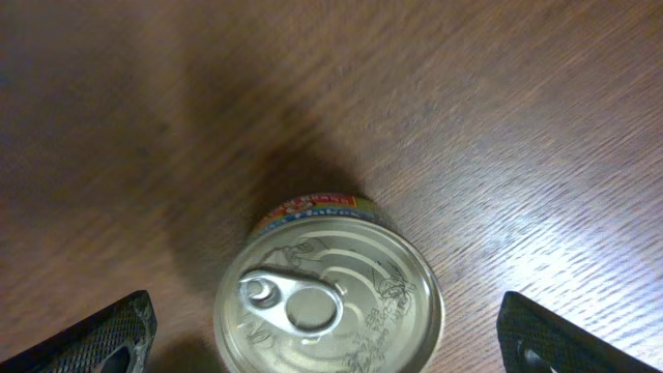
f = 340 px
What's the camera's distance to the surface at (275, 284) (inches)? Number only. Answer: 4
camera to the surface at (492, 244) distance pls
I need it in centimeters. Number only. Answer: 14
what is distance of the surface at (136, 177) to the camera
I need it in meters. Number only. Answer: 0.13
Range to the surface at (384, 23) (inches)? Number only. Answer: 5
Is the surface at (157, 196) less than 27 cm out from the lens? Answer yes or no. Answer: yes
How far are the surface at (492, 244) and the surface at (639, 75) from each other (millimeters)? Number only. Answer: 82
